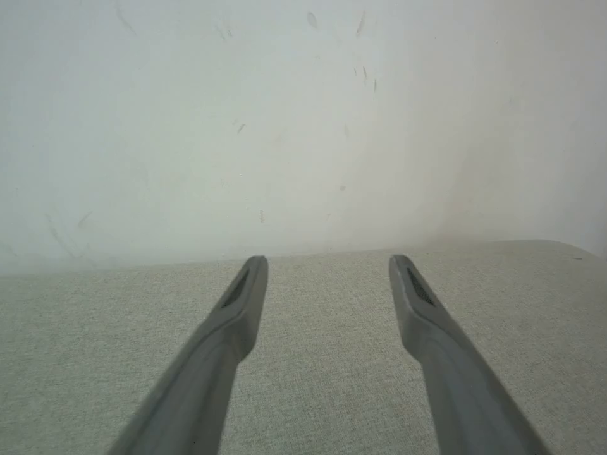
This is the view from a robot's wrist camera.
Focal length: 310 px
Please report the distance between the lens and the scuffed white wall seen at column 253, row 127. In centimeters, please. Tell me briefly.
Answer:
41.6 cm from the camera.
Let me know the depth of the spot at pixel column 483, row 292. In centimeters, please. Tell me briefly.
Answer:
About 31.3 cm.
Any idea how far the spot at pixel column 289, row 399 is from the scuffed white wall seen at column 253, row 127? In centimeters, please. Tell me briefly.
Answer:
I'd say 32.8 cm.
